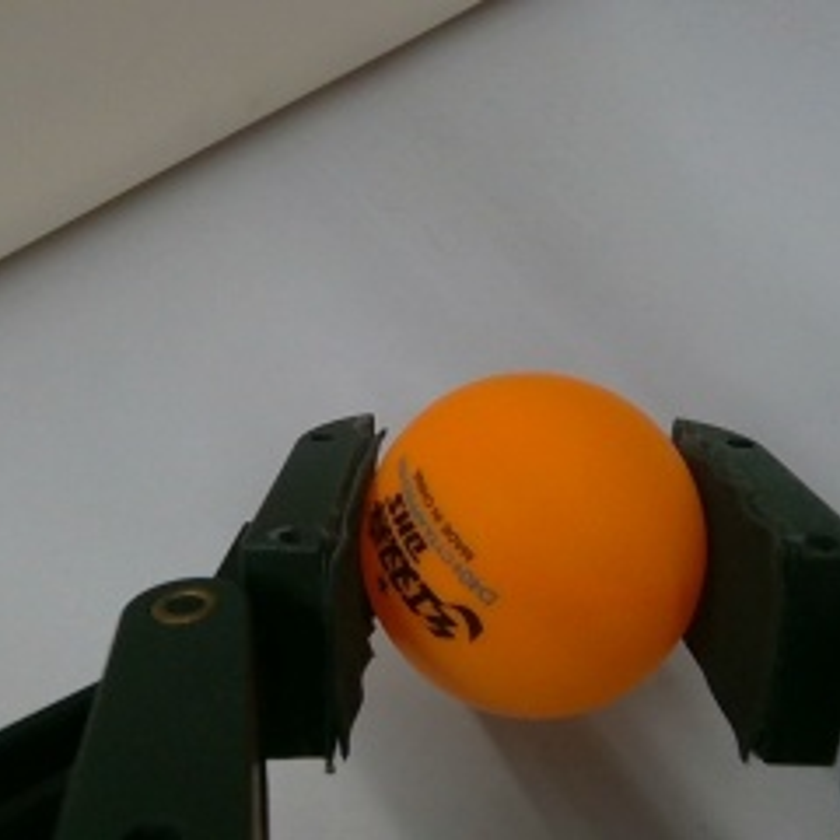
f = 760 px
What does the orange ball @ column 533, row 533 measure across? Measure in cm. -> 3.2
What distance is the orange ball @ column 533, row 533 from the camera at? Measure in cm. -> 6.2
